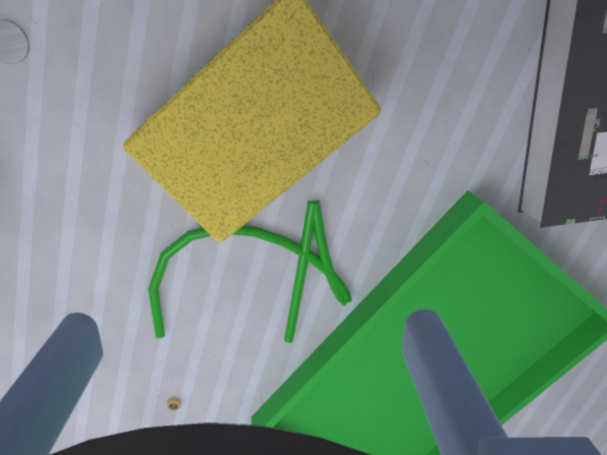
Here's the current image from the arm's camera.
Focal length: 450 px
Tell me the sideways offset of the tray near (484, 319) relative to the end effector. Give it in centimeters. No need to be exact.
About 16 cm right.
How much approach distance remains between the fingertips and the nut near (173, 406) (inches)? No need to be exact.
6 in more.
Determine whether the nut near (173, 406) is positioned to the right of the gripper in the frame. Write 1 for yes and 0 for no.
0
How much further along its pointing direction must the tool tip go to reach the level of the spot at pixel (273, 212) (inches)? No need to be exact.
About 6 in.
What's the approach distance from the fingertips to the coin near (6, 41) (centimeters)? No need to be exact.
The coin near (6, 41): 14 cm.
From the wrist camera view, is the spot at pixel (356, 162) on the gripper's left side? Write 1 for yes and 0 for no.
0
